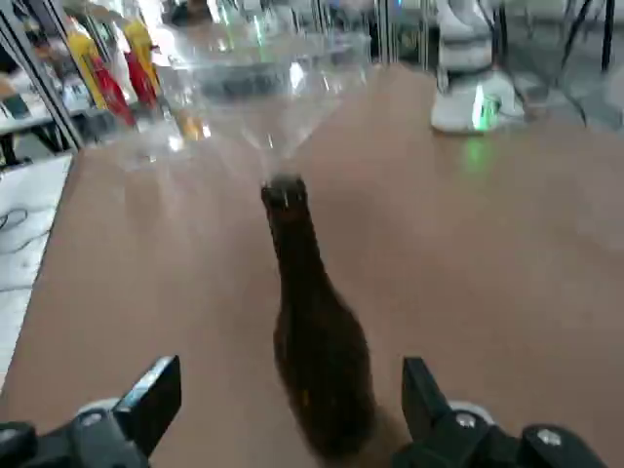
Which object lies further away from the lens, the bottle at (317, 341) or the point at (50, 175)? Answer: the point at (50, 175)
What's farther from the viewpoint: the point at (284, 80) or the point at (385, 69)? Answer: the point at (385, 69)
how far away is the point at (596, 318) from the bottle at (317, 341)
Give it in cm. Answer: 37.5 cm
The point at (572, 306) — depth, in cm? Answer: 47.0 cm
What's the depth to the point at (455, 88), in cm? Answer: 85.1 cm
